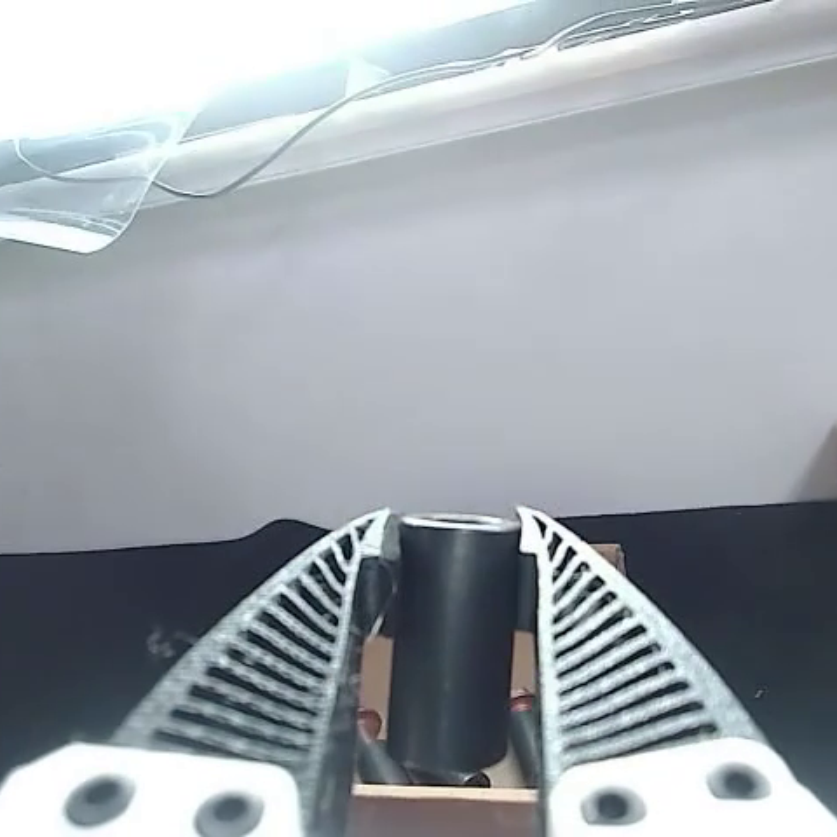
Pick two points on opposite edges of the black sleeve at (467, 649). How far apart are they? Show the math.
True size ≈ 1.9 cm
Opposite edges: (393, 644), (511, 652)
Size in the image = √((511 - 393)² + (652 - 644)²) = 118 px
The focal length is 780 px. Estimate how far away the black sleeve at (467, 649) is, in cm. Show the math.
Depth = focal length · true size / size in the image = 780 · 1.9 / 118 = 12.6 cm
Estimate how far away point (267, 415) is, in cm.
57.1
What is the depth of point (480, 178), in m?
0.462
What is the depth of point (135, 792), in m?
0.074
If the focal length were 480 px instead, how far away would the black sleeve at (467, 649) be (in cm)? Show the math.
Depth = focal length · true size / size in the image = 480 · 1.9 / 118 = 7.7 cm
